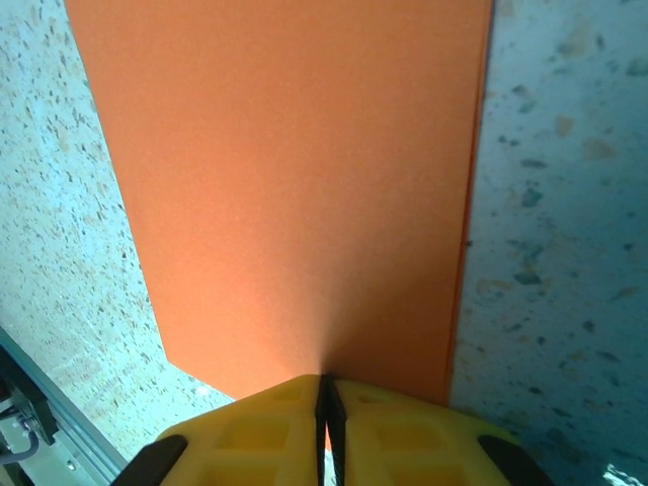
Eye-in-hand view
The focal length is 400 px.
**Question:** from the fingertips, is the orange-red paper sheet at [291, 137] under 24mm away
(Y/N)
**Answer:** N

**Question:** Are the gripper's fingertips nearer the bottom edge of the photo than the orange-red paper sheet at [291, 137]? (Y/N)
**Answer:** Y

